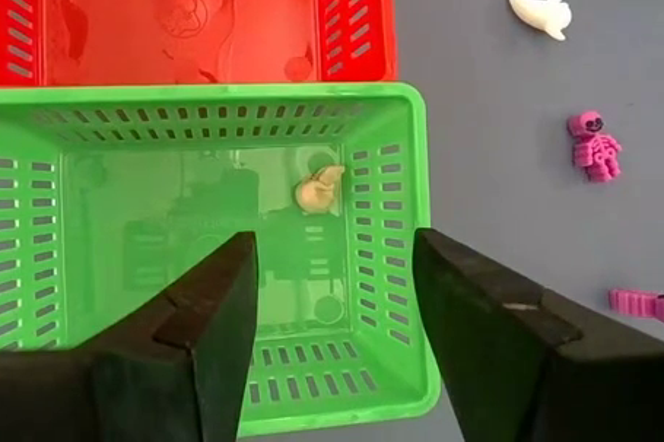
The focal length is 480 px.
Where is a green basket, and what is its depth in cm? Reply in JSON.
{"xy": [110, 178], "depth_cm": 20.3}
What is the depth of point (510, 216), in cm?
23.0
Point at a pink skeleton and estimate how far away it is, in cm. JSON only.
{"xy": [597, 149], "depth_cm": 22.6}
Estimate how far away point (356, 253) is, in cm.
20.7
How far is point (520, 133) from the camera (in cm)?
23.3
